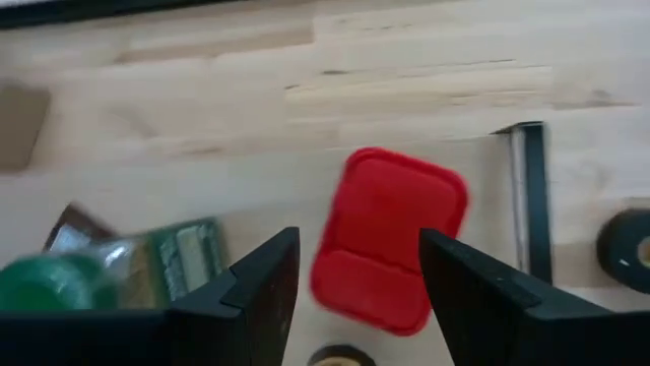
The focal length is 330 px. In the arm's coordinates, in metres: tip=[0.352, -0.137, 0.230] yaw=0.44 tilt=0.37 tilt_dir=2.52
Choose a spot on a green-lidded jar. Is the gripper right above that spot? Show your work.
Green-lidded jar: at (48, 283)
Where the gripper would land: (367, 233)
Error right in the image ≈ -0.108 m
Error up in the image ≈ -0.016 m
Image right, in the arm's axes = (cos(yaw), sin(yaw)) = (cos(0.44), sin(0.44)) = (0.905, 0.426)
Image up, in the arm's axes = (-sin(yaw), cos(yaw)) = (-0.426, 0.905)
Move = error right * image right + error up * image up = -0.108 * (0.905, 0.426) + (-0.016) * (-0.426, 0.905) = (-0.091, -0.060) m
Goal = tip + move = (0.352, -0.137) + (-0.091, -0.060) = (0.261, -0.197) m
Length of the move = sqrt((-0.091)^2 + (-0.060)^2) = 0.109 m
Lined up (within 0.02 m)? 0.109 >= 0.02, so no
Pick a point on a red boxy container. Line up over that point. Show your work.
Red boxy container: at (400, 194)
Where the gripper would land: (367, 233)
Error right in the image ≈ 0.012 m
Error up in the image ≈ 0.014 m
Image right, in the arm's axes = (cos(yaw), sin(yaw)) = (cos(0.44), sin(0.44)) = (0.905, 0.426)
Image up, in the arm's axes = (-sin(yaw), cos(yaw)) = (-0.426, 0.905)
Move = error right * image right + error up * image up = 0.012 * (0.905, 0.426) + 0.014 * (-0.426, 0.905) = (0.005, 0.018) m
Goal = tip + move = (0.352, -0.137) + (0.005, 0.018) = (0.357, -0.119) m
Length of the move = sqrt(0.005^2 + 0.018^2) = 0.019 m
Already lined up (within 0.02 m)? 0.019 < 0.02, so yes
